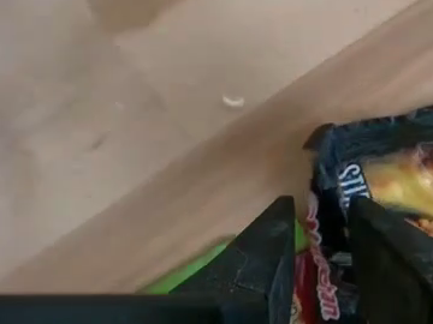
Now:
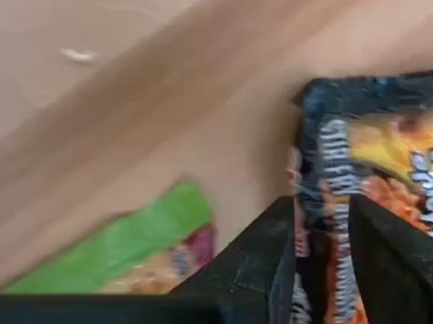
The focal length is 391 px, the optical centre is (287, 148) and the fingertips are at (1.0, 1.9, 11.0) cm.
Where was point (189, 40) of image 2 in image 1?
[318, 89]
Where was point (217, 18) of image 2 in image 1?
[342, 71]
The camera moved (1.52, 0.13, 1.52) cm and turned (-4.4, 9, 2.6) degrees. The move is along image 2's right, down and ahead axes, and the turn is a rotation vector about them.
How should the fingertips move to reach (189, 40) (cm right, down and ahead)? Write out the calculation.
Match in image 1: (318, 89)
Lens distortion: small
Corrected for the turn = (318, 89) rotated by (4.4, -9, -2.6) degrees = (253, 58)
Disparity in x = 253 − 189 = 64 px
Pixels from centre = 253 − 287 = -34 px
Depth = (focal length × move right − pixels from centre × move ahead) ÷ disparity = (391 × 1.52 − (-34) × 1.52) ÷ 64 = (594.32 − (-51.68)) ÷ 64 = 646 ÷ 64 = 10.1 cm
Right of the camera = (x − centre x) × depth ÷ focal length = (189 − 287) × 10.1 ÷ 391 = -2.5 cm
Down from the camera = (y − centre y) × depth ÷ focal length = (40 − 148) × 10.1 ÷ 391 = -2.8 cm
Offset = (right, down, depth) − fingertips = (-2.5, -2.8, 10.1) − (1.0, 1.9, 11.0) = (-3.5, -4.7, -0.9) cm
Between the fingers? no
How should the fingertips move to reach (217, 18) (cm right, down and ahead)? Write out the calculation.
Match in image 1: (342, 71)
Lens distortion: small
Corrected for the turn = (342, 71) rotated by (4.4, -9, -2.6) degrees = (276, 39)
Disparity in x = 276 − 217 = 59 px
Pixels from centre = 276 − 287 = -11 px
Depth = (focal length × move right − pixels from centre × move ahead) ÷ disparity = (391 × 1.52 − (-11) × 1.52) ÷ 59 = (594.32 − (-16.72)) ÷ 59 = 611.04 ÷ 59 = 10.4 cm
Right of the camera = (x − centre x) × depth ÷ focal length = (217 − 287) × 10.4 ÷ 391 = -1.9 cm
Down from the camera = (y − centre y) × depth ÷ focal length = (18 − 148) × 10.4 ÷ 391 = -3.5 cm
Offset = (right, down, depth) − fingertips = (-1.9, -3.5, 10.4) − (1.0, 1.9, 11.0) = (-2.9, -5.4, -0.6) cm
Between the fingers? no
